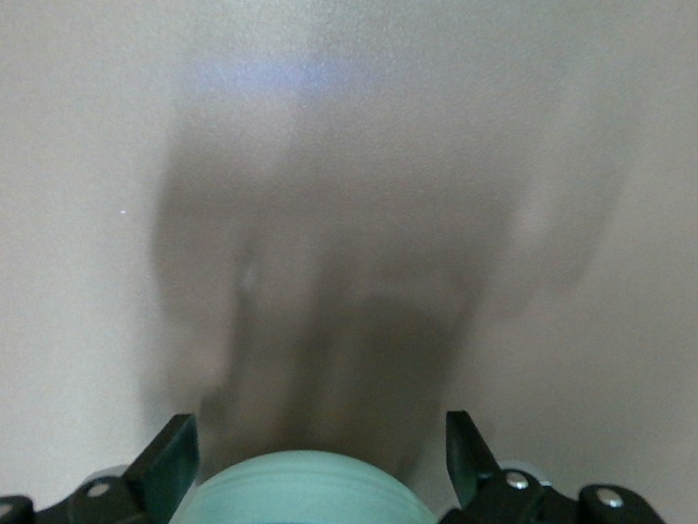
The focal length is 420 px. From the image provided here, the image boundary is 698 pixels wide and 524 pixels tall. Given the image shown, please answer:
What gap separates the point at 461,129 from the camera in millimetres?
136

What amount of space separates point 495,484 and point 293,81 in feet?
0.411

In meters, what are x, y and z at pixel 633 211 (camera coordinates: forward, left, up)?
(0.149, -0.100, 0.019)

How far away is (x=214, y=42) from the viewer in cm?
12.4

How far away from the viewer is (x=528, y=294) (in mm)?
159

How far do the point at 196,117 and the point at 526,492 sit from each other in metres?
0.138

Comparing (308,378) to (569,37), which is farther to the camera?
(308,378)

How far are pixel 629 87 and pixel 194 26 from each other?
0.136m

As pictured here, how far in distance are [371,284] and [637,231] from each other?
98 millimetres

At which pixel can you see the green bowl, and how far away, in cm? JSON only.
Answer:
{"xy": [317, 492], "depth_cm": 13.7}

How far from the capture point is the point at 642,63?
131 mm

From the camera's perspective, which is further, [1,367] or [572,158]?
[1,367]

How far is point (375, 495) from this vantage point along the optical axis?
5.55 inches

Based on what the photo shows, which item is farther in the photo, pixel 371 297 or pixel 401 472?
pixel 401 472

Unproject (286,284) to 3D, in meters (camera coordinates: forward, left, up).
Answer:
(0.154, 0.024, -0.008)

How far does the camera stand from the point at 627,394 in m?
0.178

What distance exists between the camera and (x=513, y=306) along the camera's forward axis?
16.1 centimetres

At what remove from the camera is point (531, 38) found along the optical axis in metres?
0.127
